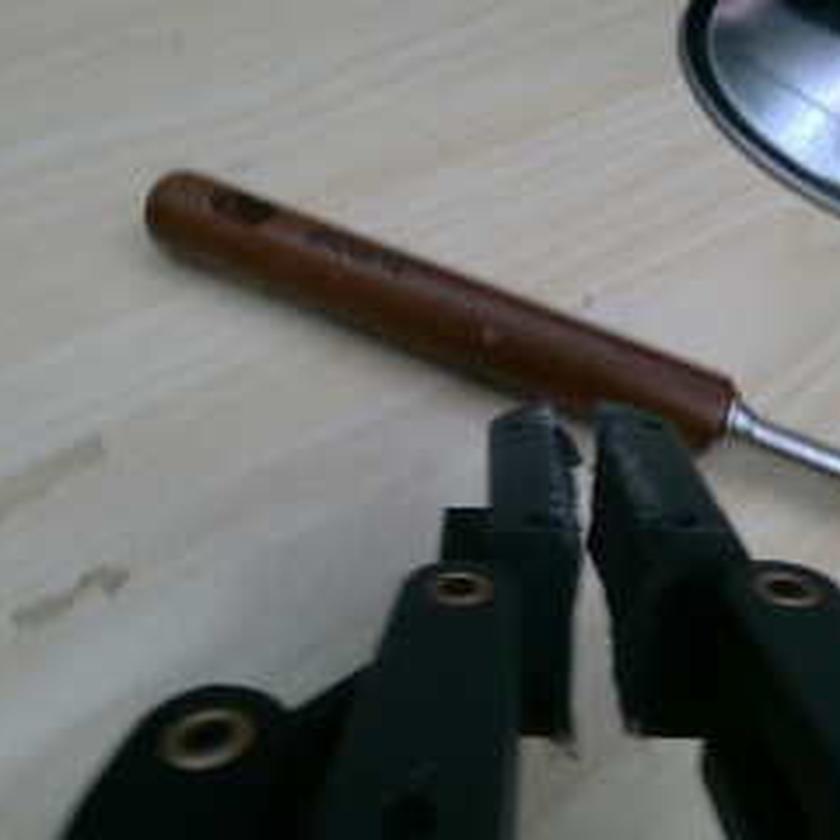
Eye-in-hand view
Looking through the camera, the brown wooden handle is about 15.2 centimeters away.
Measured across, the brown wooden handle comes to 1.7 centimeters.
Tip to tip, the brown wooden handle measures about 12.5 centimeters.
